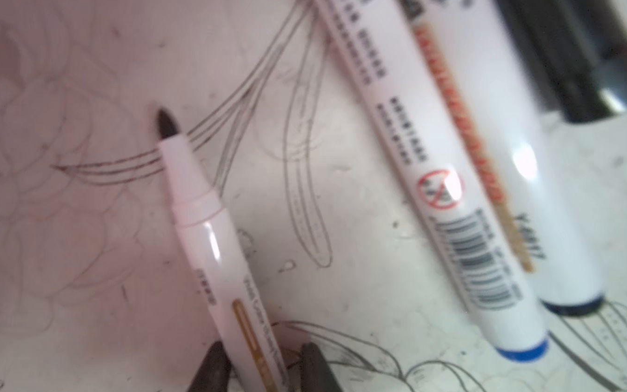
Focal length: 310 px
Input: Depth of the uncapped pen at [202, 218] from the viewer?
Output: 7.2 centimeters
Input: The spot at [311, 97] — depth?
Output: 7.5 centimeters
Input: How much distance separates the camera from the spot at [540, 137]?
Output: 7.1 centimeters
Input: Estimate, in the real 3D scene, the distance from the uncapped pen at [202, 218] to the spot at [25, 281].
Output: 6.5 centimeters
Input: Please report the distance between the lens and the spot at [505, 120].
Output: 6.8 centimeters
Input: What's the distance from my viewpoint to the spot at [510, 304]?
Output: 8.0 centimeters
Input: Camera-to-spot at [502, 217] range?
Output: 7.6 centimeters
